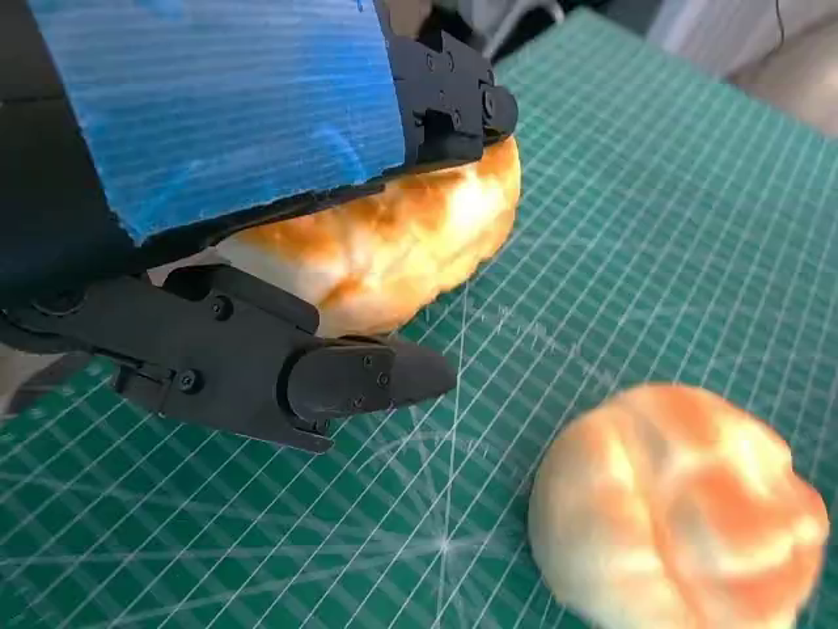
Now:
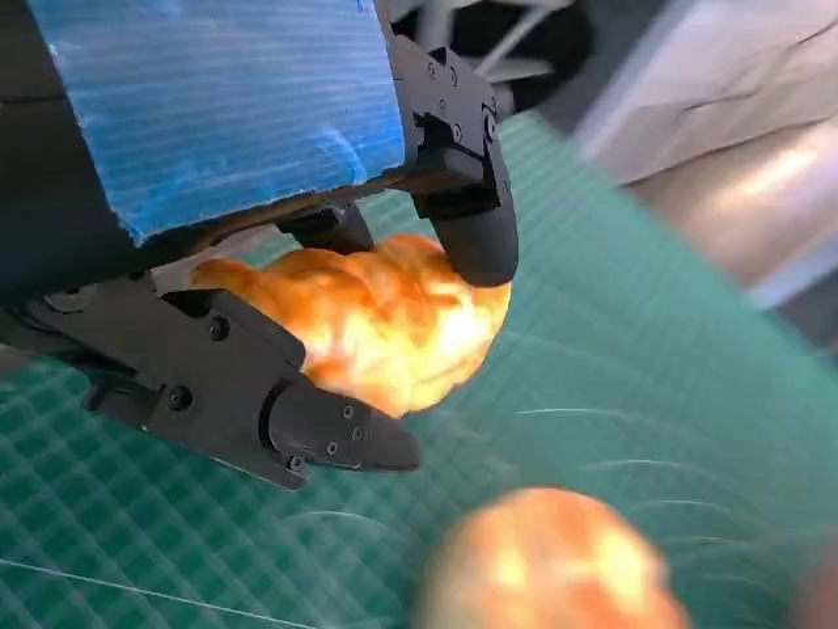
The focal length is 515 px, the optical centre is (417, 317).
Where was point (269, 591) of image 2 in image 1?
[381, 511]
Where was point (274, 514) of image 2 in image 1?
[375, 439]
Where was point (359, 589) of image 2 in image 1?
[470, 503]
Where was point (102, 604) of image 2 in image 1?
[231, 531]
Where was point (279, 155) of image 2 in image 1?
on the gripper
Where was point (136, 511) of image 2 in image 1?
[246, 448]
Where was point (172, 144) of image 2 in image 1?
on the gripper
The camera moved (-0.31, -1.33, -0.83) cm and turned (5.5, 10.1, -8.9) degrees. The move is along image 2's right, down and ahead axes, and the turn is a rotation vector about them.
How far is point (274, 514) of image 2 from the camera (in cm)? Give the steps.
In image 1: (375, 439)
Lens distortion: small
With the camera's turn undone = (375, 439) rotated by (-5.5, -10.1, 8.9) degrees = (255, 482)
Shift in y = 482 - 514 = -32 px
Pixels from centre = 482 - 317 = 165 px
Depth = (focal length * move down - pixels from centre * move ahead) / shift = (515 * (-1.33) - 165 * (-0.83)) / (-32) = (-684.95 - (-136.95)) / (-32) = -548 / (-32) = 17.1 cm
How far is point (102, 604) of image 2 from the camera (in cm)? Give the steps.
In image 1: (231, 531)
Lens distortion: small
With the camera's turn undone = (231, 531) rotated by (-5.5, -10.1, 8.9) degrees = (68, 571)
Shift in x = 68 - 102 = -34 px
Pixels from centre = 68 - 417 = -349 px
Depth = (focal length * move right - pixels from centre * move ahead) / shift = (515 * (-0.31) - (-349) * (-0.83)) / (-34) = (-159.65 - 289.67) / (-34) = -449.32 / (-34) = 13.2 cm
